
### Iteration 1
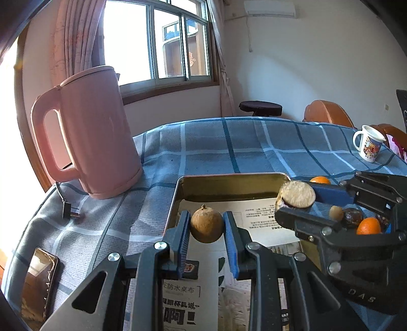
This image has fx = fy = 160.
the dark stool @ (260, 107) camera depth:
71 inches
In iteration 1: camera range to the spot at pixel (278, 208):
5 inches
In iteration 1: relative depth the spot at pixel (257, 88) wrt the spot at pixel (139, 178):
73 inches

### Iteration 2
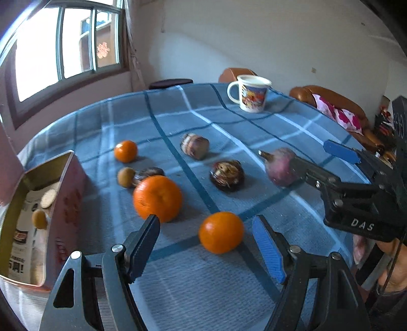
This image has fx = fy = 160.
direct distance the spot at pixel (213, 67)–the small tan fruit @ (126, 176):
98 inches
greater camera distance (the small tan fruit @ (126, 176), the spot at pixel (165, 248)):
The small tan fruit @ (126, 176)

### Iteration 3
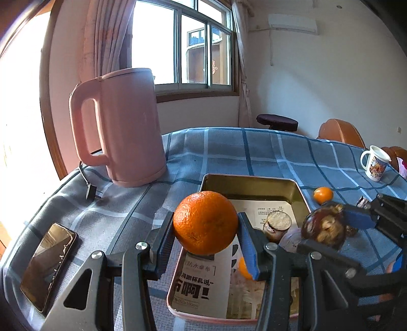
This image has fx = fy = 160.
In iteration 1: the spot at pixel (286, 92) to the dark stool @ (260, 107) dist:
27 inches

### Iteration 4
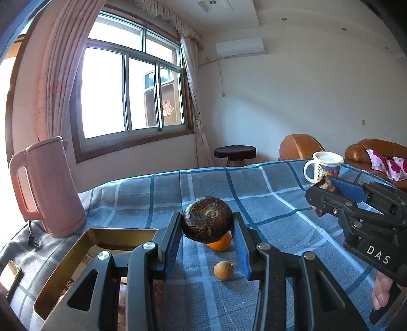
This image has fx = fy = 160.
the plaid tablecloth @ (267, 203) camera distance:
13 inches
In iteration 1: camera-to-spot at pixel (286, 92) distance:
77 inches
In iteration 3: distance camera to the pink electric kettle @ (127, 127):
10 inches
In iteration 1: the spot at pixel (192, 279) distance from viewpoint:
5 inches
